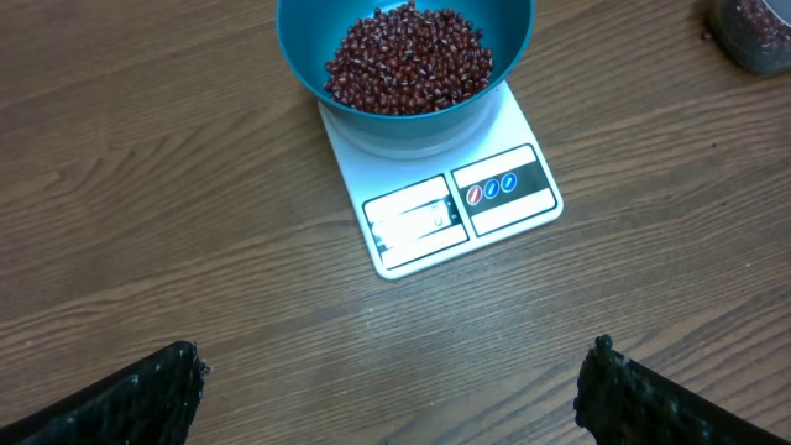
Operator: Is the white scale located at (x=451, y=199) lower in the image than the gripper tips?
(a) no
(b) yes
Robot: a
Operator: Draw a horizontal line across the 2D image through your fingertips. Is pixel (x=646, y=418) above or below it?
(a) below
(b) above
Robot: a
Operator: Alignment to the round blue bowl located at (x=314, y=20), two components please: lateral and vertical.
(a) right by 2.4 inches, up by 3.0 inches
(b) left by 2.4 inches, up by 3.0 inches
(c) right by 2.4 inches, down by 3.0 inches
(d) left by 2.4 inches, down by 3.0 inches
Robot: b
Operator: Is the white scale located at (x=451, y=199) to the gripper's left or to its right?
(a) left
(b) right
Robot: b
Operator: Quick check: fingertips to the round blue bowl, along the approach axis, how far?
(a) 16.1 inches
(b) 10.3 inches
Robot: b
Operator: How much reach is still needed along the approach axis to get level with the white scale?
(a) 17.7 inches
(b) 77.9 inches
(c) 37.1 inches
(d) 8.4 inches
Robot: d
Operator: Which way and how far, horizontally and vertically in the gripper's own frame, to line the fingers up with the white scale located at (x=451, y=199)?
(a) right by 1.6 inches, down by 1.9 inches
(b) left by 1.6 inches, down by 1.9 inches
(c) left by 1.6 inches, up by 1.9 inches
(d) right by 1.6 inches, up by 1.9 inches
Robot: a
